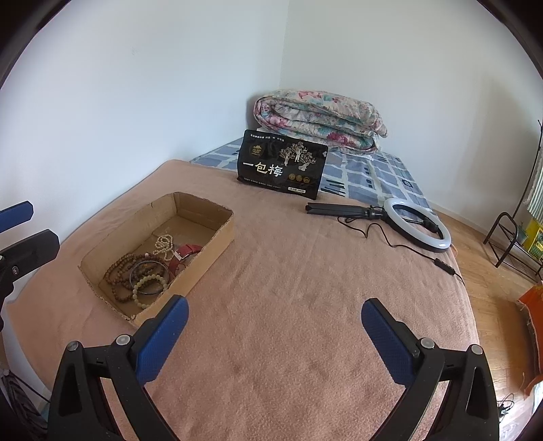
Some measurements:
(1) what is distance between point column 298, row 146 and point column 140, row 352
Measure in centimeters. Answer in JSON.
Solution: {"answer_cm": 54.5}
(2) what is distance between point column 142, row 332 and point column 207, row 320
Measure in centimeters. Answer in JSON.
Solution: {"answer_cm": 21.5}
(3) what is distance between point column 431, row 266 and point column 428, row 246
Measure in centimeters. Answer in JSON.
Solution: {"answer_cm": 6.6}
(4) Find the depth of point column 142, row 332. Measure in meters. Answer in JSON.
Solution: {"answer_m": 0.070}
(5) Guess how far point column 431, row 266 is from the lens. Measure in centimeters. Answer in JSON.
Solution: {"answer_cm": 39.6}
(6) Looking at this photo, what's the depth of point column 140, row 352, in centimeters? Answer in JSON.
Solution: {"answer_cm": 5.9}
